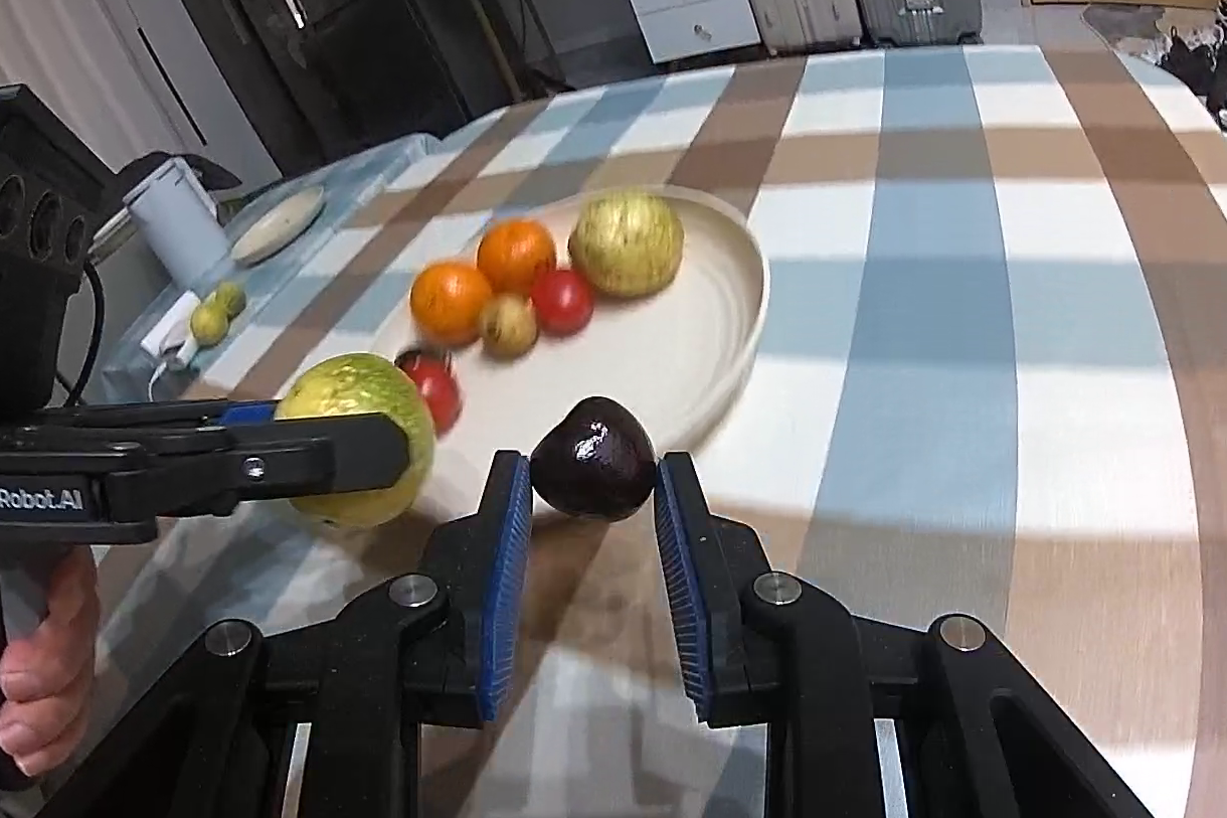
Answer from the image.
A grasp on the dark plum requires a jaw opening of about 2.4 cm.
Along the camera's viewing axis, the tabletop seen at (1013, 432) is 16.7 cm out.
